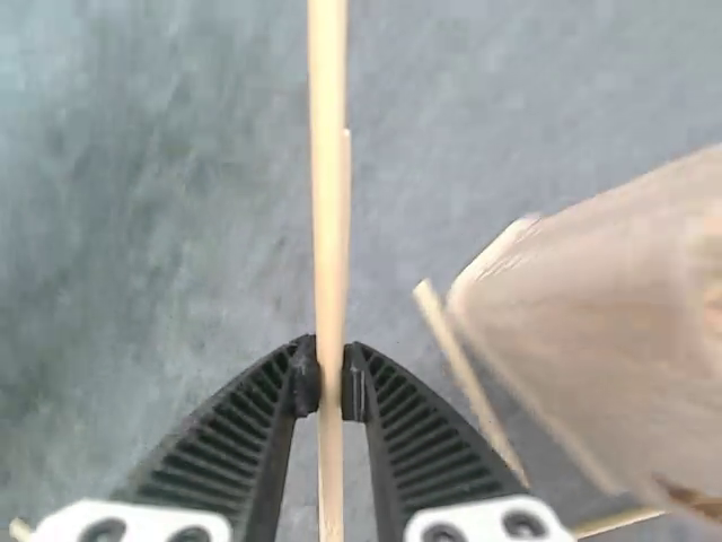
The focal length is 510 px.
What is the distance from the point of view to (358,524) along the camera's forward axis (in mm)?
239

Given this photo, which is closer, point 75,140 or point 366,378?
point 366,378

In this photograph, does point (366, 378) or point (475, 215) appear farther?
point (475, 215)

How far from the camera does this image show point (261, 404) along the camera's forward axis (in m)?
0.105

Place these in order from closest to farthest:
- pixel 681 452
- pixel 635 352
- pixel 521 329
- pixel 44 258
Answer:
pixel 635 352 < pixel 681 452 < pixel 521 329 < pixel 44 258

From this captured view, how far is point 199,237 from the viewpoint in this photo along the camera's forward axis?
23.5cm

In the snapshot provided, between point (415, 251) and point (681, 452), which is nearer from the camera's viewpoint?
point (681, 452)

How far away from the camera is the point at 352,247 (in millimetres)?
248

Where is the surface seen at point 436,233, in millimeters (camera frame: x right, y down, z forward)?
(32, -19, 255)

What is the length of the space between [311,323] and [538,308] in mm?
111

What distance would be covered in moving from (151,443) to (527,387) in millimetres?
177

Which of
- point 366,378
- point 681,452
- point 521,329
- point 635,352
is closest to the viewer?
point 366,378

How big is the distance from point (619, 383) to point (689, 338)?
2.16 inches

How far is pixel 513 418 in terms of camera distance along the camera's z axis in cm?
25.6

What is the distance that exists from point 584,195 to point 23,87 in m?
0.275

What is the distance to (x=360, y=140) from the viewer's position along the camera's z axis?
0.251 meters

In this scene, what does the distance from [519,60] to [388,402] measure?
224mm

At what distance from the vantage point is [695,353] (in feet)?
0.370

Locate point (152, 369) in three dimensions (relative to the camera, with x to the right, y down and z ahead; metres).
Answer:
(-0.099, 0.044, 0.229)

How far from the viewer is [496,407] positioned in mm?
255

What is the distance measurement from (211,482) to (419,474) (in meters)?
0.035

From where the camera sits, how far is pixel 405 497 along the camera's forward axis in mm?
84

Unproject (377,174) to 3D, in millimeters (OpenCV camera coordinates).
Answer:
(2, -48, 251)
